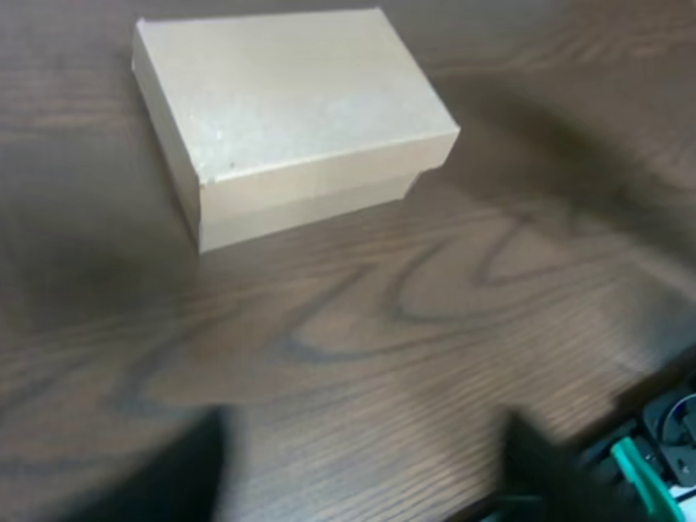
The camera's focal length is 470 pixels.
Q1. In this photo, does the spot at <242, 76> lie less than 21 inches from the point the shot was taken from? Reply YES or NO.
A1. YES

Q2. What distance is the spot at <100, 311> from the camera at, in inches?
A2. 13.0 inches

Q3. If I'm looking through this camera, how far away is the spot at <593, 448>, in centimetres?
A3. 37.1 centimetres

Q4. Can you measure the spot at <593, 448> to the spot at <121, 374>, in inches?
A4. 14.2 inches

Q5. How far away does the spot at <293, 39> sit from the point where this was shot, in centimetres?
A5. 34.5 centimetres

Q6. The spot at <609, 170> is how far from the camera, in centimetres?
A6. 54.6 centimetres

